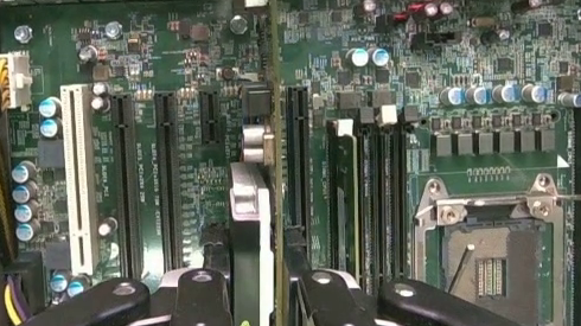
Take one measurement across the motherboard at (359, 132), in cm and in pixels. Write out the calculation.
Actual size ≈ 26.8 cm
Endpoints: (29, 107), (575, 149)
Apparent size = √((575 - 29)² + (149 - 107)²) = 548 px
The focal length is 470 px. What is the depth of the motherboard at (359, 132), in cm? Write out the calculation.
Distance = focal length × actual size / apparent size = 470 × 26.8 / 548 = 23.0 cm
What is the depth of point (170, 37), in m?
0.220
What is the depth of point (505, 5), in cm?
22.6
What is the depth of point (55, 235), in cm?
22.1
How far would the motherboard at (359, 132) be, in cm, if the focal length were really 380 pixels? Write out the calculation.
Distance = focal length × actual size / apparent size = 380 × 26.8 / 548 = 18.6 cm
